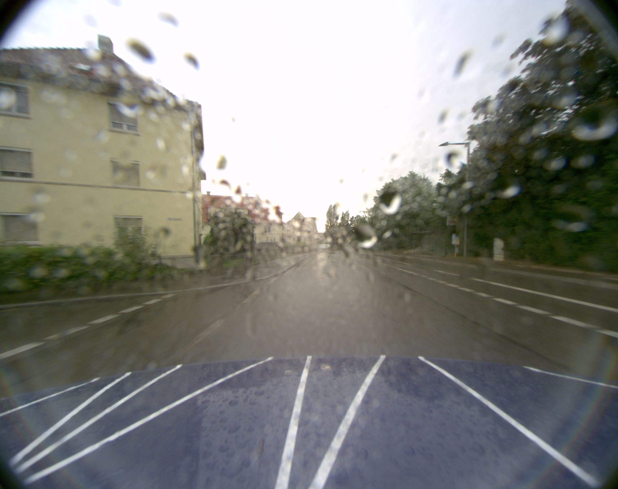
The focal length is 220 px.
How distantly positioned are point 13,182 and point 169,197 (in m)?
5.76

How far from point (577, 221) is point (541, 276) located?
239 centimetres

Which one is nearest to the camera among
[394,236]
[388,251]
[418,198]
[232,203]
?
[418,198]

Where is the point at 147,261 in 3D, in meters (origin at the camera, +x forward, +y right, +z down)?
(9.20, -6.91, 0.62)

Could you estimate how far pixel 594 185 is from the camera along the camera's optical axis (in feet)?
26.4

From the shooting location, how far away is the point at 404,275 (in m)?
10.9

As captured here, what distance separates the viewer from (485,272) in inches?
431

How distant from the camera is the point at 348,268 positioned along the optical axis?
47.7 ft

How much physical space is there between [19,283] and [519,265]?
20.7 m

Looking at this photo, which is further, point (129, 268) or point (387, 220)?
point (387, 220)

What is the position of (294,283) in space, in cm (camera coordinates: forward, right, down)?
(927, -66, 156)

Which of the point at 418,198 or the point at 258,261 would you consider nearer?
the point at 258,261

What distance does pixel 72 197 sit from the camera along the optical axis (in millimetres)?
10116

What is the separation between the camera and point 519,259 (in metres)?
11.3

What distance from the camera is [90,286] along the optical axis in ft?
26.6

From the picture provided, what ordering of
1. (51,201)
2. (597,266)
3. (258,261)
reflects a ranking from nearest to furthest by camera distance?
(597,266), (51,201), (258,261)

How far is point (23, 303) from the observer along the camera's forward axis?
7177 mm

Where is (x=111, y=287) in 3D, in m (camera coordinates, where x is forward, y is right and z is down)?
(8.39, -7.69, 1.56)

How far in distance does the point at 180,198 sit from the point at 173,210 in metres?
0.77

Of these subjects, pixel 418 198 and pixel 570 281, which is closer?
pixel 570 281

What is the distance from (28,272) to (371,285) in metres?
11.9

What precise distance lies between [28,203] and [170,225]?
5.34 meters

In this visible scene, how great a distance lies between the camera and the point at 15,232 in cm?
954
